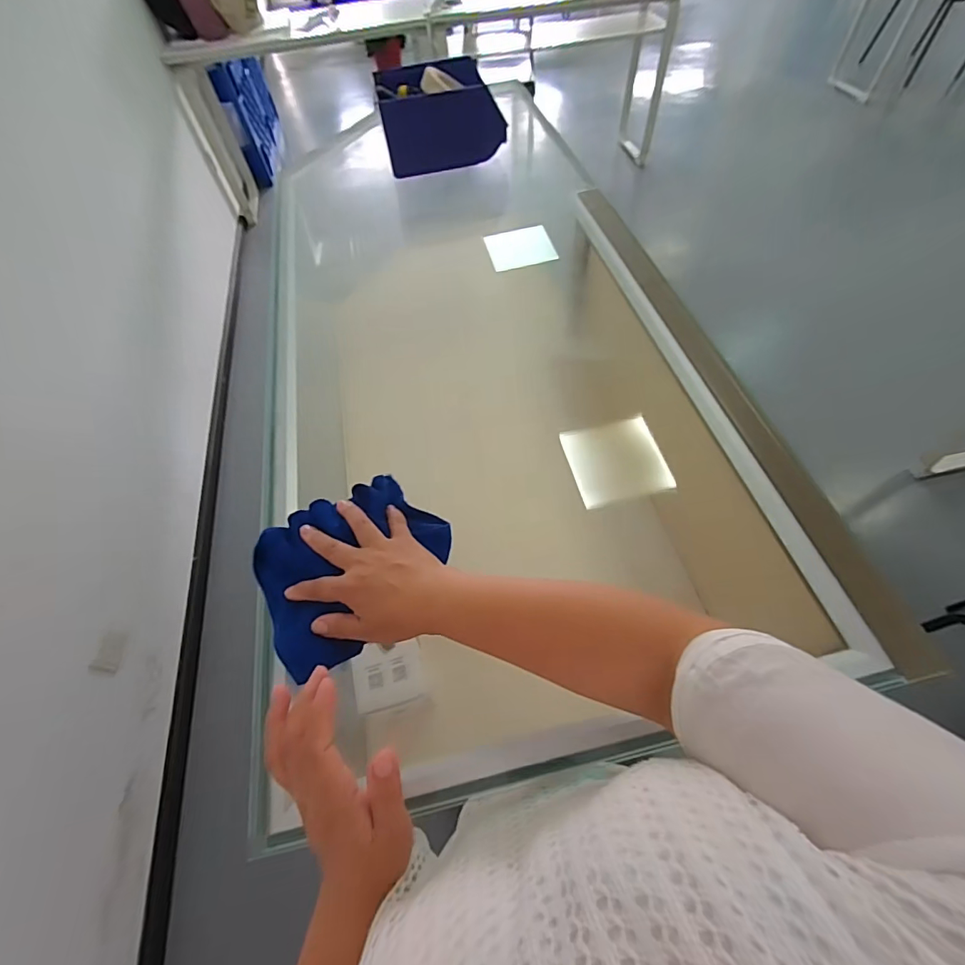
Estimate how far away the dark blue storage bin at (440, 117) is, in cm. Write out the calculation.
Edges: (384, 136), (502, 114)
Physical size ≈ 21.7 cm
Size in pixels = √((502 − 384)² + (136 − 114)²) = 120 px
Focal length ≈ 470 px
Depth = focal length × physical size ÷ size in pixels = 470 × 21.7 ÷ 120 = 85.0 cm
